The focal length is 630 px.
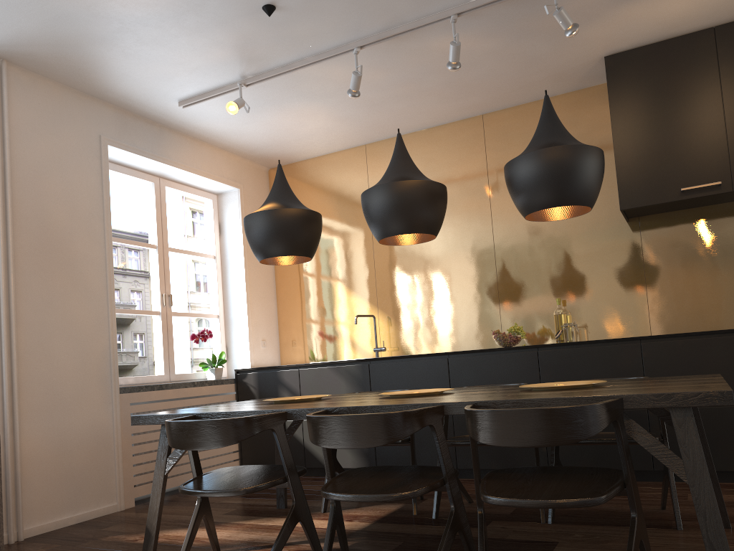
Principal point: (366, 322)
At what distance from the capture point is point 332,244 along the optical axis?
5748mm

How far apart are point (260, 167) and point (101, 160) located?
1.88 meters

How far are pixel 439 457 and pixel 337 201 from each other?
152 inches

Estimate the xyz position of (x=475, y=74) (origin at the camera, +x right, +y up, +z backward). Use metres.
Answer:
(0.75, 1.72, -4.40)

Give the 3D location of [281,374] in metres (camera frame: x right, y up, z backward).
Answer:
(-0.69, -0.41, -5.12)

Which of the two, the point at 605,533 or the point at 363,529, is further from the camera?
the point at 363,529

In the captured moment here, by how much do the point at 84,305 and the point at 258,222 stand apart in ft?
5.41

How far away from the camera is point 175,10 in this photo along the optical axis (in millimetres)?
3375

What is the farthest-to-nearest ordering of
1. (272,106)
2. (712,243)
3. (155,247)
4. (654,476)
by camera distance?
(155,247) → (272,106) → (712,243) → (654,476)

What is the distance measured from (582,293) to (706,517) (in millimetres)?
2981

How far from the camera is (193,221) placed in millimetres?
51031

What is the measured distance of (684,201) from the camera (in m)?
4.20

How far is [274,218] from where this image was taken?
3134 mm

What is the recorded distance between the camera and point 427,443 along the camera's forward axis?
452 centimetres

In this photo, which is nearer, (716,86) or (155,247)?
(716,86)

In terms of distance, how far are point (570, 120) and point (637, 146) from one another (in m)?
0.80

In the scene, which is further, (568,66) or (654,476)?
(568,66)

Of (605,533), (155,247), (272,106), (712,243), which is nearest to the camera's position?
(605,533)

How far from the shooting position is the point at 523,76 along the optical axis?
449 cm

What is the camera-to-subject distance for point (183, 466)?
15.5 feet

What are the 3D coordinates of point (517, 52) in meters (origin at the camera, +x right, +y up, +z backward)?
(0.98, 1.76, -4.12)

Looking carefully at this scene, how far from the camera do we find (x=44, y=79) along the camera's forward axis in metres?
4.00

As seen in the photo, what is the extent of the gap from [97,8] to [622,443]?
3.27 metres
